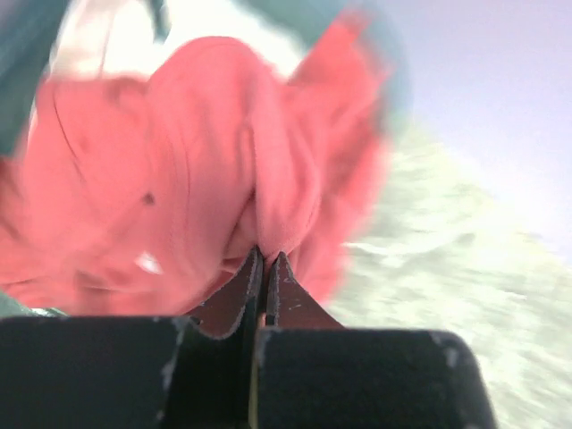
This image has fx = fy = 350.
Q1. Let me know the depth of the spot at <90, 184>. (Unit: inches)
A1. ~9.4 inches

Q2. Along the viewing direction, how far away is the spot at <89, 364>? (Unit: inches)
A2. ~1.2 inches

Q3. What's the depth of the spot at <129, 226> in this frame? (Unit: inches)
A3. ~9.4 inches

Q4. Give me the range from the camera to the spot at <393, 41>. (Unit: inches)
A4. ~13.2 inches

